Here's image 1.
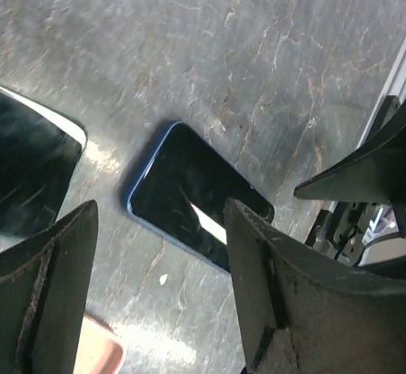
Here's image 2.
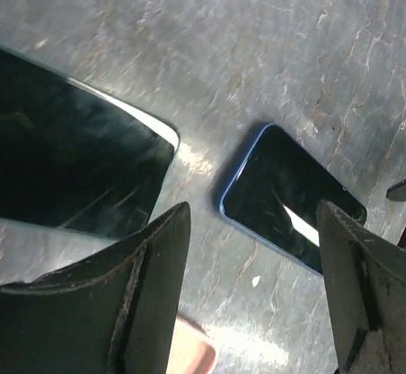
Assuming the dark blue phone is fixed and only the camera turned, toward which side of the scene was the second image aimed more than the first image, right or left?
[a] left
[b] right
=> a
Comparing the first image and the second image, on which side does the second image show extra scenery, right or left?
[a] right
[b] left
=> b
